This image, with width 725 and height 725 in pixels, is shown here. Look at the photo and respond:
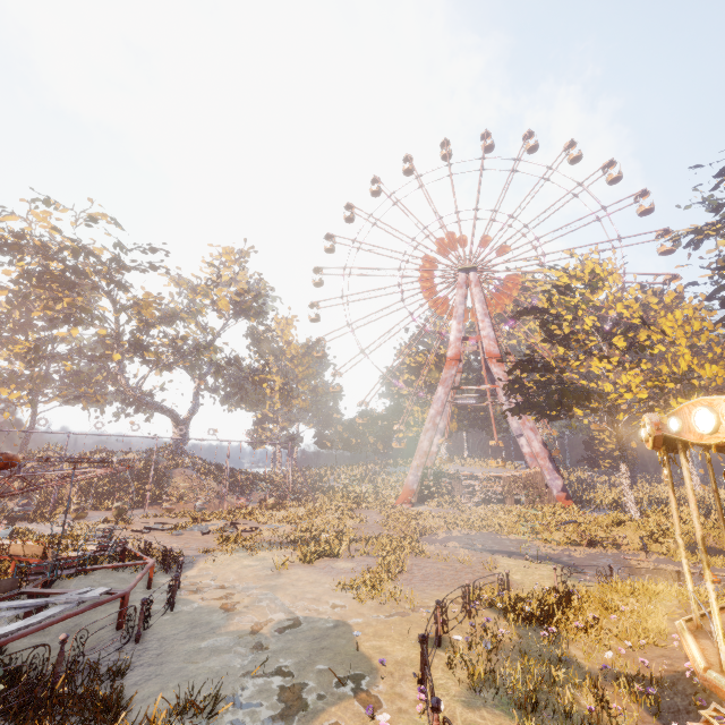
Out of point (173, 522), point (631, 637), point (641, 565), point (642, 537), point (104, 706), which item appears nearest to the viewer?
point (104, 706)

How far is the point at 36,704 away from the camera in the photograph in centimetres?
639

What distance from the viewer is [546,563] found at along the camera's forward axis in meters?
17.4

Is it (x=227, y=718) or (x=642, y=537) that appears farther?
(x=642, y=537)

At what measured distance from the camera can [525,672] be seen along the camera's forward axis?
7844 mm

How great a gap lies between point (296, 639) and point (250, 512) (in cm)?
2131

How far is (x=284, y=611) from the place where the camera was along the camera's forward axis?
10.6 m

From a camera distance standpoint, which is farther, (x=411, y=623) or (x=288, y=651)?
(x=411, y=623)

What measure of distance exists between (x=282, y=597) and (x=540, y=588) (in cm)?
885

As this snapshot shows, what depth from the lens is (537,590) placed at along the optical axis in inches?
490

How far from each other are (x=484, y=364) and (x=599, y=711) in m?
36.5

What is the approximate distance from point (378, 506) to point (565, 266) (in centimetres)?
2498

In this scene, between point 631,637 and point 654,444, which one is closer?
point 654,444

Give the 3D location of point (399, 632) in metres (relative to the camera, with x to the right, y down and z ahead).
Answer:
(0.95, 6.98, 9.37)

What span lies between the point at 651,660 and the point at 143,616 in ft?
39.6

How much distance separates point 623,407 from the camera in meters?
23.8

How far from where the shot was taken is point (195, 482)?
126 feet

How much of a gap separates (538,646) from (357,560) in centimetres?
862

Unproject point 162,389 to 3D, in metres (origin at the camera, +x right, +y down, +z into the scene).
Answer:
(-26.01, 3.46, 47.16)

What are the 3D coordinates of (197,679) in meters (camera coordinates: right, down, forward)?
(-3.29, 6.33, 7.24)

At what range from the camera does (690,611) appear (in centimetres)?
972

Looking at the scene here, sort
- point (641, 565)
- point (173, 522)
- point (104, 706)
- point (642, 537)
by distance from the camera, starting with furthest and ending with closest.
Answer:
point (173, 522), point (642, 537), point (641, 565), point (104, 706)

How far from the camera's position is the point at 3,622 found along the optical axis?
986cm
